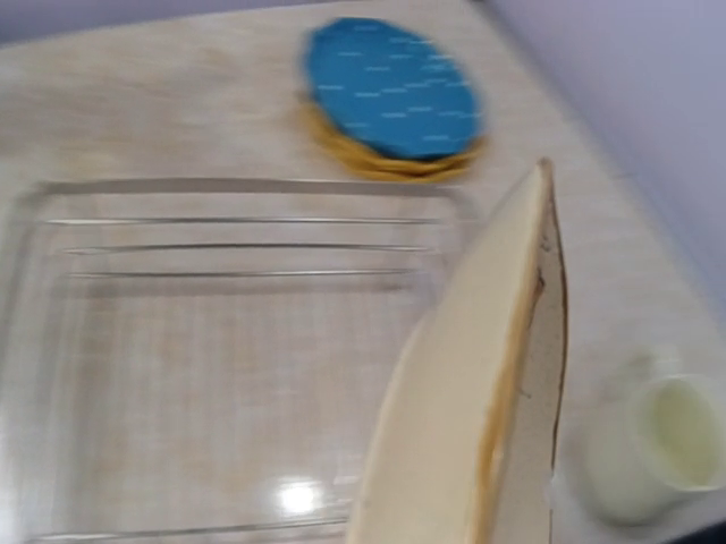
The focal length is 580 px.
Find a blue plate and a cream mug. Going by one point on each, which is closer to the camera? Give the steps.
Blue plate: pixel (389, 90), depth ≈ 56.8 cm
Cream mug: pixel (672, 413), depth ≈ 41.7 cm
Depths: 41.7 < 56.8
Closer to the camera: cream mug
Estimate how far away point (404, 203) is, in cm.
55.3
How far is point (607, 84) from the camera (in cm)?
65.9
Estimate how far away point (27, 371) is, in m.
0.39
